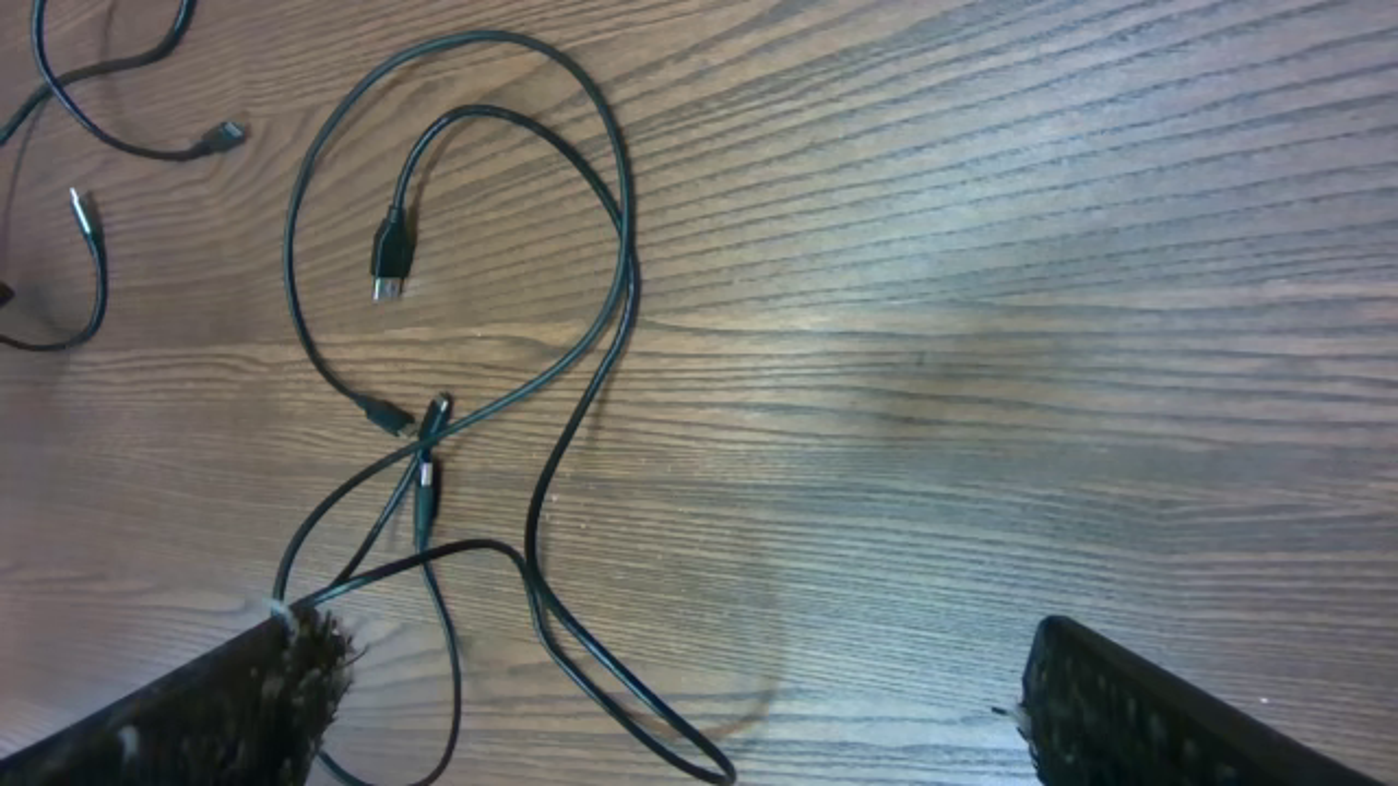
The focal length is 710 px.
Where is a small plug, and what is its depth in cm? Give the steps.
Position in the image: (389, 265)
Edges: (393, 206), (393, 298)
Size in the image = 298 - 206 = 92 px
True size ≈ 4.7 cm
Depth = focal length * true size / size in the image = 710 * 4.7 / 92 = 36.3 cm
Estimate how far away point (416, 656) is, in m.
0.40
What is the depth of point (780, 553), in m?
0.30
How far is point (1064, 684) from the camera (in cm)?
8.5
